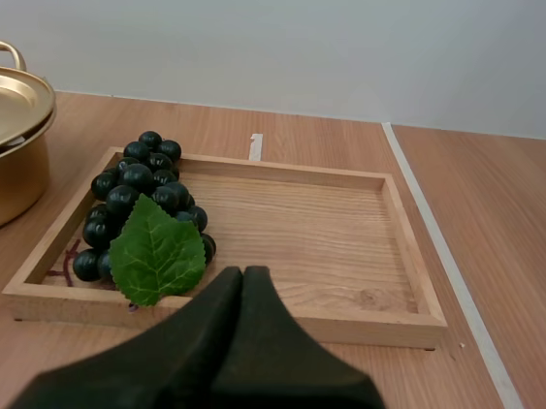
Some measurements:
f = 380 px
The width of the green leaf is 2.1 in.
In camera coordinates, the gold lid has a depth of 11.9 in.
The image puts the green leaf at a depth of 8.5 in.
